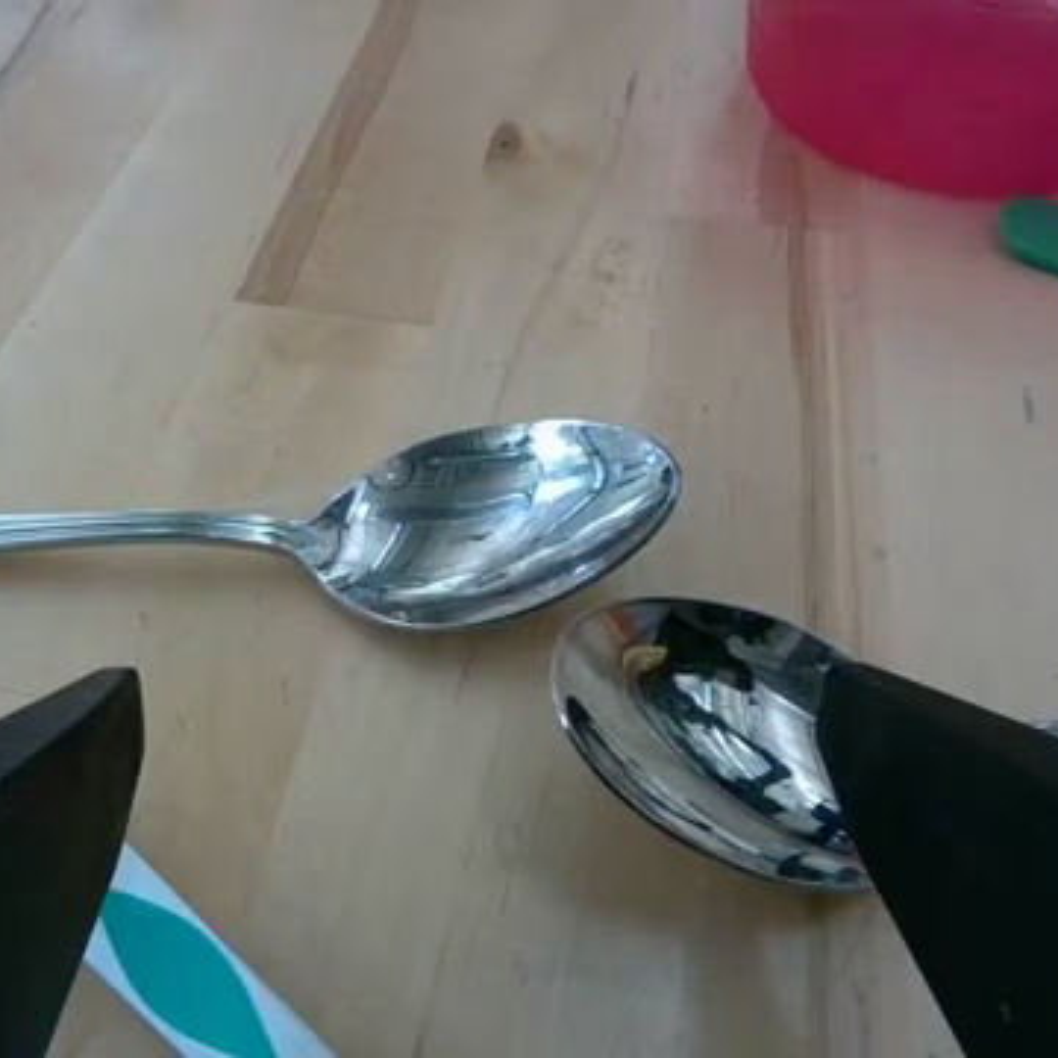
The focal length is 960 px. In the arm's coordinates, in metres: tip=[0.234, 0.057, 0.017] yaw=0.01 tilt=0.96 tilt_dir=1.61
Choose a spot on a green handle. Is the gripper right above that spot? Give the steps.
Green handle: pixel (1056, 239)
Where the gripper would land: (476, 818)
Offset right in the image ≈ 0.132 m
Offset up in the image ≈ 0.126 m
Image right, in the arm's axes = (cos(yaw), sin(yaw)) = (cos(0.01), sin(0.01)) = (1.000, 0.010)
Image up, in the arm's axes = (-sin(yaw), cos(yaw)) = (-0.010, 1.000)
Move = offset right × image right + offset up × image up = 0.132 × (1.000, 0.010) + 0.126 × (-0.010, 1.000) = (0.131, 0.127) m
New position = tip + move = (0.234, 0.057) + (0.131, 0.127) = (0.365, 0.184) m
Distance to move = √(0.131² + 0.127²) = 0.182 m
Lined up (within 0.02 m)? 0.182 ≥ 0.02, so no
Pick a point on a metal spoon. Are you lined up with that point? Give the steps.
Metal spoon: pixel (509, 509)
Where the gripper would land: (476, 818)
Offset right in the image ≈ 0.007 m
Offset up in the image ≈ 0.044 m
Image right, in the arm's axes = (cos(yaw), sin(yaw)) = (cos(0.01), sin(0.01)) = (1.000, 0.010)
Image up, in the arm's axes = (-sin(yaw), cos(yaw)) = (-0.010, 1.000)
Move = offset right × image right + offset up × image up = 0.007 × (1.000, 0.010) + 0.044 × (-0.010, 1.000) = (0.007, 0.044) m
New position = tip + move = (0.234, 0.057) + (0.007, 0.044) = (0.241, 0.101) m
Distance to move = √(0.007² + 0.044²) = 0.045 m
Lined up (within 0.02 m)? 0.045 ≥ 0.02, so no
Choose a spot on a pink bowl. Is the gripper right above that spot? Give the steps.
Pink bowl: pixel (971, 98)
Where the gripper would land: (476, 818)
Offset right in the image ≈ 0.108 m
Offset up in the image ≈ 0.141 m
Image right, in the arm's axes = (cos(yaw), sin(yaw)) = (cos(0.01), sin(0.01)) = (1.000, 0.010)
Image up, in the arm's axes = (-sin(yaw), cos(yaw)) = (-0.010, 1.000)
Move = offset right × image right + offset up × image up = 0.108 × (1.000, 0.010) + 0.141 × (-0.010, 1.000) = (0.107, 0.142) m
New position = tip + move = (0.234, 0.057) + (0.107, 0.142) = (0.341, 0.199) m
Distance to move = √(0.107² + 0.142²) = 0.178 m
Lined up (within 0.02 m)? 0.178 ≥ 0.02, so no
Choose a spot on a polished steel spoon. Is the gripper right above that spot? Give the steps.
Polished steel spoon: pixel (686, 674)
Where the gripper would land: (476, 818)
Offset right in the image ≈ 0.030 m
Offset up in the image ≈ 0.015 m
Image right, in the arm's axes = (cos(yaw), sin(yaw)) = (cos(0.01), sin(0.01)) = (1.000, 0.010)
Image up, in the arm's axes = (-sin(yaw), cos(yaw)) = (-0.010, 1.000)
Move = offset right × image right + offset up × image up = 0.030 × (1.000, 0.010) + 0.015 × (-0.010, 1.000) = (0.030, 0.015) m
New position = tip + move = (0.234, 0.057) + (0.030, 0.015) = (0.264, 0.072) m
Distance to move = √(0.030² + 0.015²) = 0.034 m
Lined up (within 0.02 m)? 0.034 ≥ 0.02, so no
